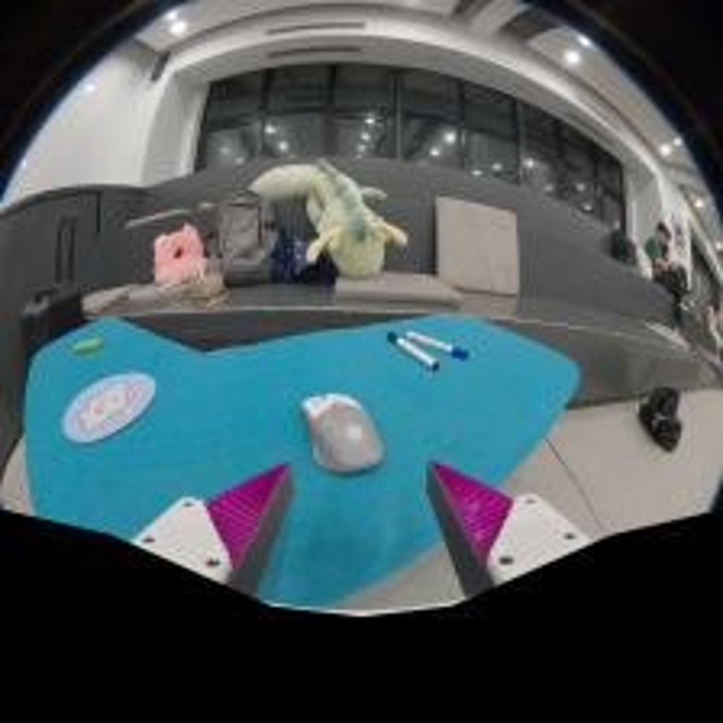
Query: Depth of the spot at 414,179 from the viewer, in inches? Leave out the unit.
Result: 63.9
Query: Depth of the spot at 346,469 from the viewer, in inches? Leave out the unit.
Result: 9.6
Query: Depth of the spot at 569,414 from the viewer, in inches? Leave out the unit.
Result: 40.5
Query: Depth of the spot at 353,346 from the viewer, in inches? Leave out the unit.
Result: 21.4
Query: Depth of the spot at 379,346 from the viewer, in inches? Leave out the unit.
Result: 21.7
